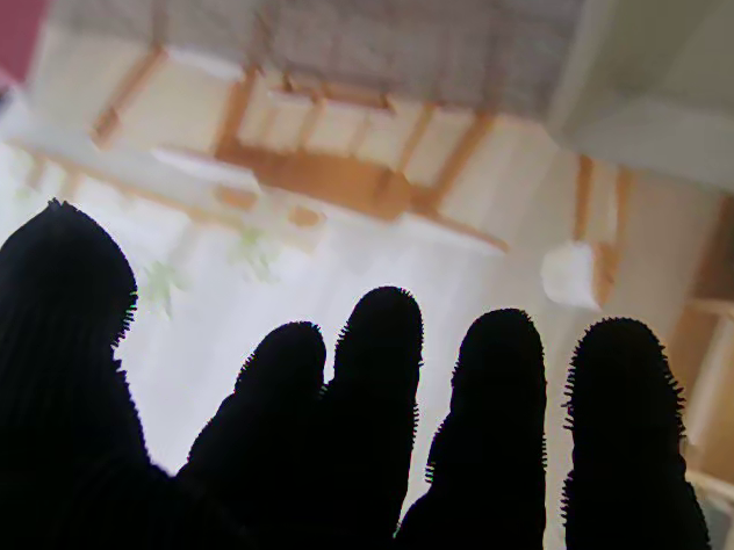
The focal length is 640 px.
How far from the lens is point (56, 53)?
2.568 feet

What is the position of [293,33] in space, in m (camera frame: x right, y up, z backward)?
(-0.061, 0.198, -0.509)

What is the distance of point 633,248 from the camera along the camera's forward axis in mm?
485

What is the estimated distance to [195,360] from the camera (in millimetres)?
579

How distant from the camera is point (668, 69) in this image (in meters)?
0.360

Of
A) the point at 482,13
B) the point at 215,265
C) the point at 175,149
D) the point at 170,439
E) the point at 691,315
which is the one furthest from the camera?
the point at 175,149

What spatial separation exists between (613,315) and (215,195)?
0.395 m

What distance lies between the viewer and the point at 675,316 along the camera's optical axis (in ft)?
1.502

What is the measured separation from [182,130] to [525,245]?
406 millimetres

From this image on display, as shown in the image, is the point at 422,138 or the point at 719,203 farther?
the point at 422,138

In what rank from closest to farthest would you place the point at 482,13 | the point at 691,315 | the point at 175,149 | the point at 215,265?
the point at 482,13 < the point at 691,315 < the point at 215,265 < the point at 175,149

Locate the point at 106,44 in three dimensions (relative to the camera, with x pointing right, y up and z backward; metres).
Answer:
(-0.325, 0.287, -0.757)

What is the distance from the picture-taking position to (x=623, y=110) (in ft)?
1.354

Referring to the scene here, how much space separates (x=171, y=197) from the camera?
2.201ft

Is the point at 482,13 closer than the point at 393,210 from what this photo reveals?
Yes

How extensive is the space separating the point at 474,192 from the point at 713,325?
20.1 centimetres

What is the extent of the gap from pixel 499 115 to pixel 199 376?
35.4cm

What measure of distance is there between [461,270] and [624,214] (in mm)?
128

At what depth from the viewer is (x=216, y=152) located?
0.674 meters

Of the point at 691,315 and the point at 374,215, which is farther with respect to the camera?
the point at 374,215

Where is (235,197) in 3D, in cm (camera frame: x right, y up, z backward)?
(-13.6, 7.9, -63.9)

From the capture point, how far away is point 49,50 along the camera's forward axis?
78.8 cm

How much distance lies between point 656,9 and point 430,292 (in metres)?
0.274
